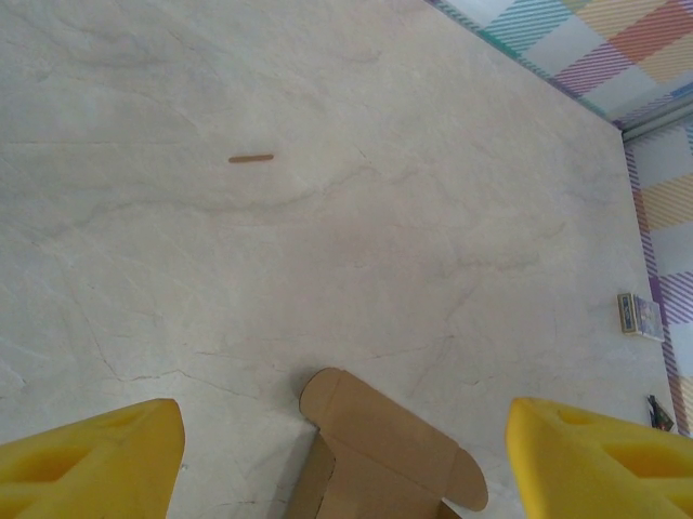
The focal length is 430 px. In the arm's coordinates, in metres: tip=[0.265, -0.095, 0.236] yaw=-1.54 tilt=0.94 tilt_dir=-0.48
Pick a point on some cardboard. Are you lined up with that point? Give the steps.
Cardboard: pixel (379, 464)
Where the gripper would land if lowered straight down: (147, 412)
Error right in the image ≈ 0.182 m
Error up in the image ≈ -0.042 m
Image right, in the arm's axes = (cos(yaw), sin(yaw)) = (cos(-1.54), sin(-1.54)) = (0.031, -1.000)
Image up, in the arm's axes = (-sin(yaw), cos(yaw)) = (1.000, 0.031)
Move = error right * image right + error up * image up = 0.182 * (0.031, -1.000) + (-0.042) * (1.000, 0.031) = (-0.036, -0.183) m
Goal = tip + move = (0.265, -0.095) + (-0.036, -0.183) = (0.229, -0.278) m
Length of the move = sqrt((-0.036)^2 + (-0.183)^2) = 0.187 m
Lined up (within 0.02 m)? 0.187 >= 0.02, so no
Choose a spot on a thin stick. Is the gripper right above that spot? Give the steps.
Thin stick: pixel (239, 159)
Where the gripper would land if lowered straight down: (147, 412)
Error right in the image ≈ 0.043 m
Error up in the image ≈ 0.192 m
Image right, in the arm's axes = (cos(yaw), sin(yaw)) = (cos(-1.54), sin(-1.54)) = (0.031, -1.000)
Image up, in the arm's axes = (-sin(yaw), cos(yaw)) = (1.000, 0.031)
Move = error right * image right + error up * image up = 0.043 * (0.031, -1.000) + 0.192 * (1.000, 0.031) = (0.193, -0.037) m
Goal = tip + move = (0.265, -0.095) + (0.193, -0.037) = (0.458, -0.132) m
Length of the move = sqrt(0.193^2 + (-0.037)^2) = 0.197 m
Lined up (within 0.02 m)? 0.197 >= 0.02, so no
